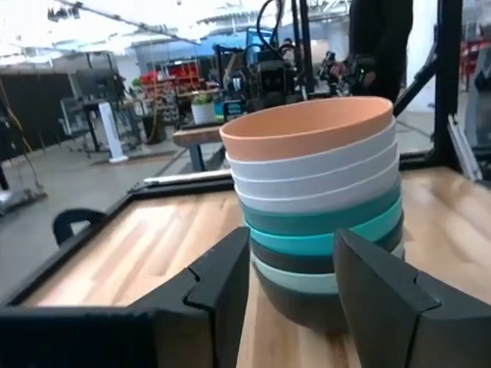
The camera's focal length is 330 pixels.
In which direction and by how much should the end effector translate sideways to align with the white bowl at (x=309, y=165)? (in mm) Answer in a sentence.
Taken left-right from the claw, the white bowl at (x=309, y=165) is located 19 millimeters right.
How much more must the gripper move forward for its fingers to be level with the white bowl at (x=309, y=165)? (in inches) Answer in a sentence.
Looking down the gripper's axis, the fingertips are behind the white bowl at (x=309, y=165) by 5.0 inches.
